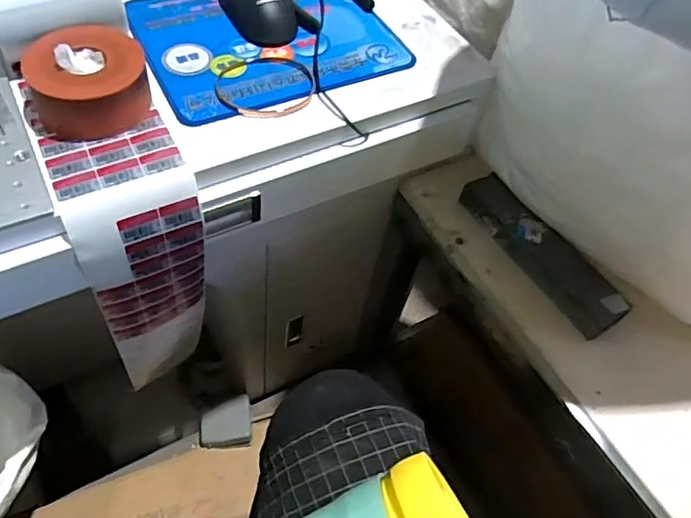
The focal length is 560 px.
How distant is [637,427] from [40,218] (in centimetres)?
53.8

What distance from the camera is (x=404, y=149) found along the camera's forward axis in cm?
59.1

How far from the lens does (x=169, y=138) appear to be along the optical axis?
0.486 m

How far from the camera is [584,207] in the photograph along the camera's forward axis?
519mm

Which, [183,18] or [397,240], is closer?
[183,18]

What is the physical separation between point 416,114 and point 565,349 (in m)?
0.271

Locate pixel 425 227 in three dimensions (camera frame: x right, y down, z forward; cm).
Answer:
(8.7, -3.4, 62.6)

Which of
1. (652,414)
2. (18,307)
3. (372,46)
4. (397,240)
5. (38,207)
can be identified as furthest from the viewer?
(397,240)

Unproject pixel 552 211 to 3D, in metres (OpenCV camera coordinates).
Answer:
(0.200, -0.046, 0.563)

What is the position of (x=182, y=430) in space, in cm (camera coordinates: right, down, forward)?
(-29.0, 30.4, 98.6)

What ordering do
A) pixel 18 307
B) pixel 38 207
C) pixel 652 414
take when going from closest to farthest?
pixel 38 207 < pixel 18 307 < pixel 652 414

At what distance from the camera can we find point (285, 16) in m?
0.584

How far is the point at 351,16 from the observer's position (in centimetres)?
61.6

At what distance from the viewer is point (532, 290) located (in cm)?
59.0

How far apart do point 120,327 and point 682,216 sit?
0.508m

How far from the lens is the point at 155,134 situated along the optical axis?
487 millimetres

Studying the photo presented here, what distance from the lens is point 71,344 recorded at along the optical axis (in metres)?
1.015

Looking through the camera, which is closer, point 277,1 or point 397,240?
point 277,1

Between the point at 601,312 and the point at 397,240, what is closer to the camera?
the point at 601,312

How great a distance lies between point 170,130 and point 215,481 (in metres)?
0.571

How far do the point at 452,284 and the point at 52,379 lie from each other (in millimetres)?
780

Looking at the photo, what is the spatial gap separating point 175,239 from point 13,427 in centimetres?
45.2

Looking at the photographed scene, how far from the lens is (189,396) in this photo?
104.7cm
